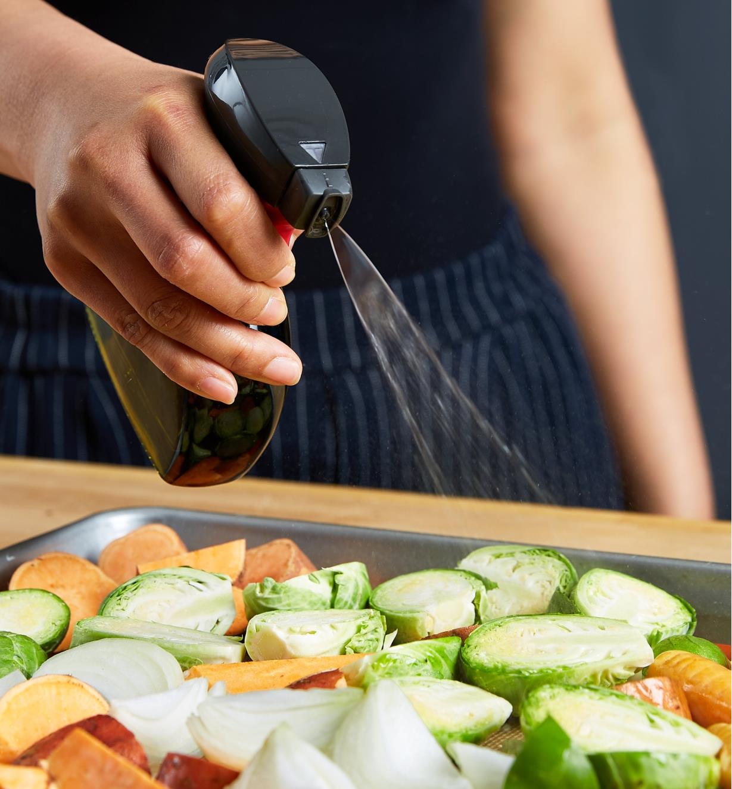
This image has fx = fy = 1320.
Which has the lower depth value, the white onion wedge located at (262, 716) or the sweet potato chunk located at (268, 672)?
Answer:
white onion wedge
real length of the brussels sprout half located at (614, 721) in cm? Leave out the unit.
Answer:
5.5
